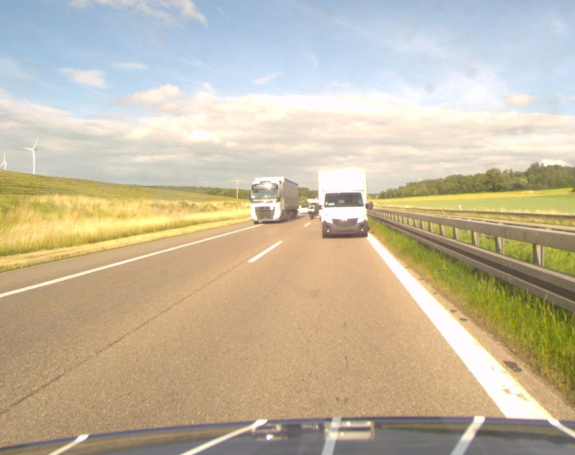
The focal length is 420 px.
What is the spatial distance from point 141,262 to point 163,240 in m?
9.10

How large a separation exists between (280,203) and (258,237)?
13868 mm

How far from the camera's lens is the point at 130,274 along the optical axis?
11401 millimetres

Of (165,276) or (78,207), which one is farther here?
(78,207)

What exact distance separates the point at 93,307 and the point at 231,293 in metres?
2.32

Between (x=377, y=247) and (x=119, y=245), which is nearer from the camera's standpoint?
(x=377, y=247)

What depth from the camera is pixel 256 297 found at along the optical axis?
7819 millimetres

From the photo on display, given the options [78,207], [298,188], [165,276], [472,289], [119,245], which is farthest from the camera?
[298,188]

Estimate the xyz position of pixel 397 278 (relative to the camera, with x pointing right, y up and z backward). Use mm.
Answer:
(2458, -1093, -9018)

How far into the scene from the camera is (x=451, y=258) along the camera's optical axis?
798 centimetres

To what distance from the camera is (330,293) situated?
7833mm

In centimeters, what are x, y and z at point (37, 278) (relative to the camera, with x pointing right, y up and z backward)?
(-638, -128, -1199)

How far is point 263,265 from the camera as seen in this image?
1178 cm

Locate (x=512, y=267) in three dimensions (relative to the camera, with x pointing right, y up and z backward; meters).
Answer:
(3.67, -0.64, -6.47)

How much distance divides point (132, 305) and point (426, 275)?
5.73 meters

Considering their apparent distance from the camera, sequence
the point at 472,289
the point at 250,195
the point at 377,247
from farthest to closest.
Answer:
1. the point at 250,195
2. the point at 377,247
3. the point at 472,289

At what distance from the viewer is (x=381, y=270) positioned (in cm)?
1020

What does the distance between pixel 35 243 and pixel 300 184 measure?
34.7m

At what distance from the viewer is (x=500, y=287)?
540 cm

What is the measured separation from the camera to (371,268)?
34.0 ft

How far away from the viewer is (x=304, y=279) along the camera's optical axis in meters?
9.36

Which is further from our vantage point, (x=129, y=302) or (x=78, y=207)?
(x=78, y=207)

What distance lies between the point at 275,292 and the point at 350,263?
3.77m
